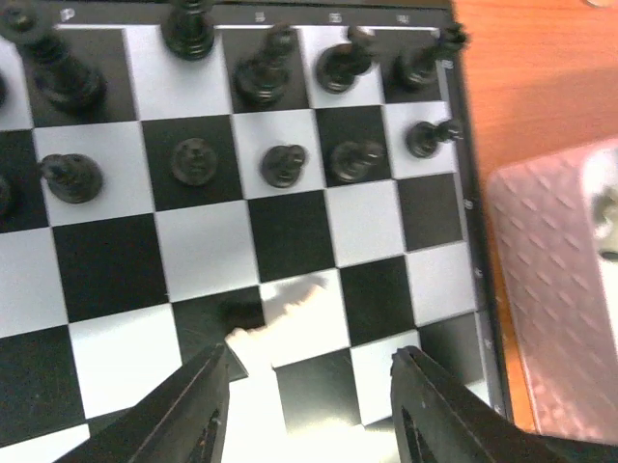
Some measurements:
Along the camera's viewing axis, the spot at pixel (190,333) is 132 millimetres out.
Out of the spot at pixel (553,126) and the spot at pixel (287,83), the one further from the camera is the spot at pixel (553,126).
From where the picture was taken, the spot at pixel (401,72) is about 158 millimetres away.
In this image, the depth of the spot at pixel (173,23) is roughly 121 millimetres.
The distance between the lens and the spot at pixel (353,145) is 146 millimetres.
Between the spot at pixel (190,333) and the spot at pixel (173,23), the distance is 103 millimetres.
